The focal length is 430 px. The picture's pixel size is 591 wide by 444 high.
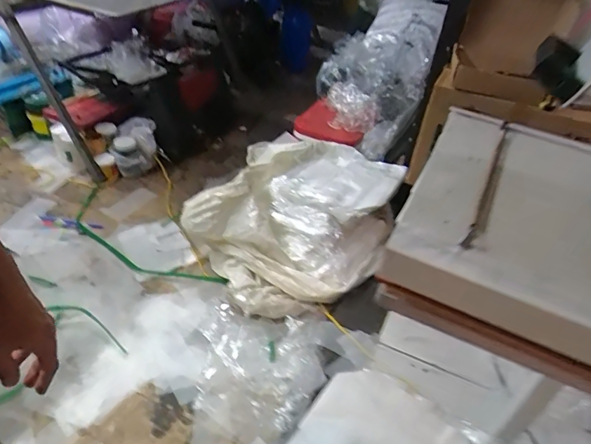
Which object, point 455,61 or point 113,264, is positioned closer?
point 455,61

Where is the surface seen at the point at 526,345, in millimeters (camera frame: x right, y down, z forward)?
(225, 120, 419)

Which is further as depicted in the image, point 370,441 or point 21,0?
point 21,0

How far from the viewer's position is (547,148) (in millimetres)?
690

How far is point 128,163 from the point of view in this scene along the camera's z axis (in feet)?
6.78

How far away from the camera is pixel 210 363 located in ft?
4.53

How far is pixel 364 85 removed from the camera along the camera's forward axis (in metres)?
2.02

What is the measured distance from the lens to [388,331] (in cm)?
147.1

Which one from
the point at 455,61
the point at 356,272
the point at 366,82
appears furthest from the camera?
the point at 366,82

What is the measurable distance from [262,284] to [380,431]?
2.994 ft

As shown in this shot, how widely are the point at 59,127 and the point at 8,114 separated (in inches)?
16.80

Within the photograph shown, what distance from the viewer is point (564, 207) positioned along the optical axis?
0.58 meters

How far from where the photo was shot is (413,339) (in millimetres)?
1454

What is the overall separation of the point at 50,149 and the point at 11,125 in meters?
0.22

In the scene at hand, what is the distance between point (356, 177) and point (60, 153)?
1444 millimetres

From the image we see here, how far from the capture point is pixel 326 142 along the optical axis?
76.42 inches

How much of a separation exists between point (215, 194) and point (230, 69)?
1.50m

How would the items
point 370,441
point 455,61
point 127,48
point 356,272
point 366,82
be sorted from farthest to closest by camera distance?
point 127,48, point 366,82, point 356,272, point 455,61, point 370,441

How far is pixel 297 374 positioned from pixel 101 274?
0.90 m

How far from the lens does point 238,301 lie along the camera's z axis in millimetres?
1469

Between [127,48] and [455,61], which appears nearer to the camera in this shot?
[455,61]

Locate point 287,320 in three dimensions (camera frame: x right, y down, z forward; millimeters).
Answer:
(-25, 309, 1359)

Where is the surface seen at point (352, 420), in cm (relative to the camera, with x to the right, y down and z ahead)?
(9.6, 33.7, 73.2)
